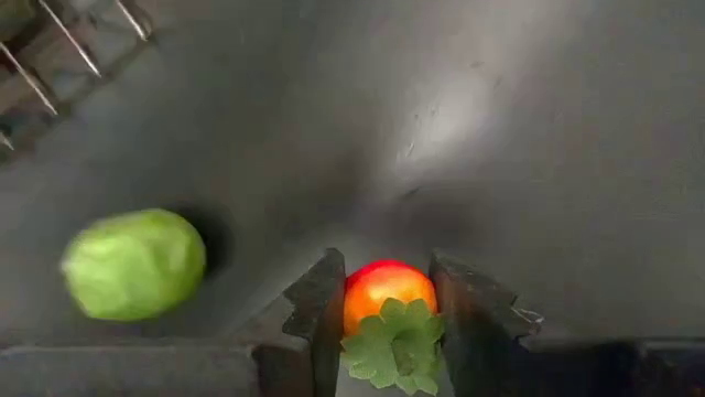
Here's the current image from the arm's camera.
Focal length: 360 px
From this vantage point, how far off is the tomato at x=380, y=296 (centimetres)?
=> Looking through the camera, the tomato at x=380, y=296 is about 8.9 cm away.
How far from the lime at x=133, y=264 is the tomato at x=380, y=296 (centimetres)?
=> Straight-line distance, the tomato at x=380, y=296 to the lime at x=133, y=264: 10.5 cm.
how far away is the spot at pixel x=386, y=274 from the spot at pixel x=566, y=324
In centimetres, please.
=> The spot at pixel x=566, y=324 and the spot at pixel x=386, y=274 sit about 13.7 cm from each other.
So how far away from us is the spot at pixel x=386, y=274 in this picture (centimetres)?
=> Measured from the camera, the spot at pixel x=386, y=274 is 9.3 cm away.
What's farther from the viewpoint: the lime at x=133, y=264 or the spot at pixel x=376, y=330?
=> For the lime at x=133, y=264 versus the spot at pixel x=376, y=330, the deeper object is the lime at x=133, y=264.
